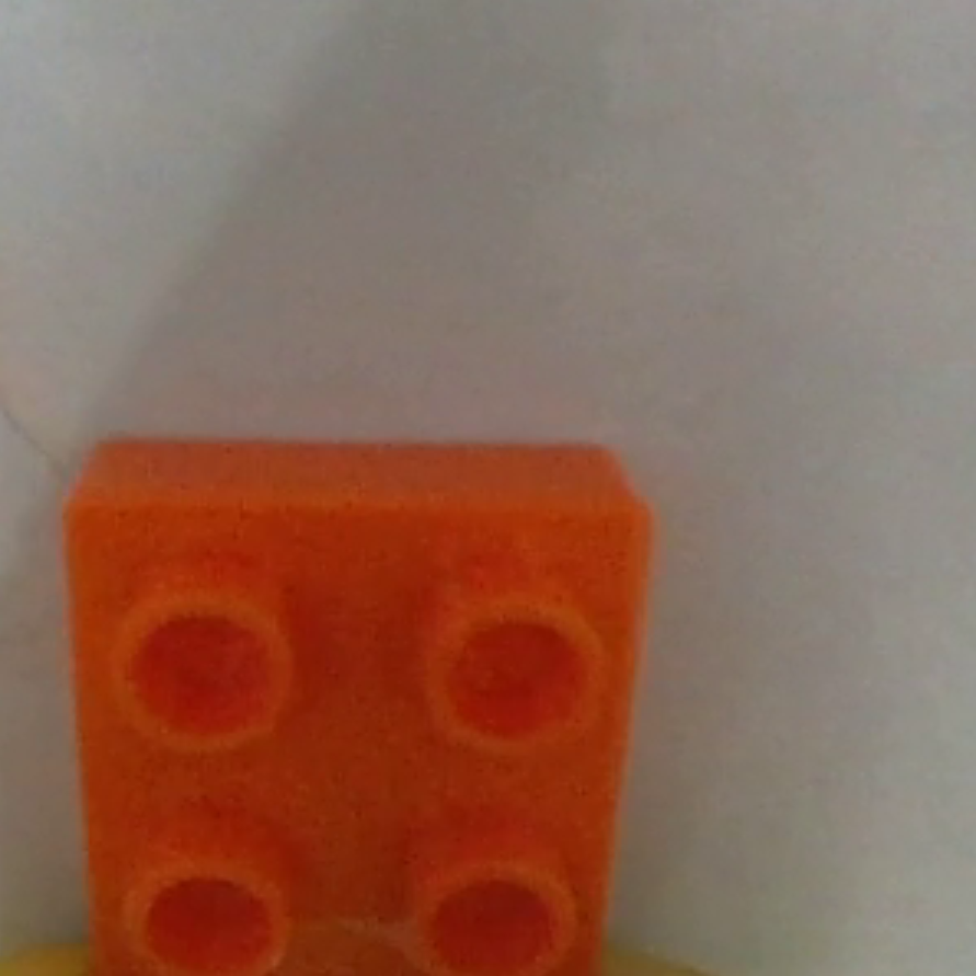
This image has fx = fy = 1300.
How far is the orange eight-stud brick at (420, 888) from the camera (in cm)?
7.5
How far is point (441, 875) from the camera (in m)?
0.07
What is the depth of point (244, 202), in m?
0.07
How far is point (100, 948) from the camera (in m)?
0.08
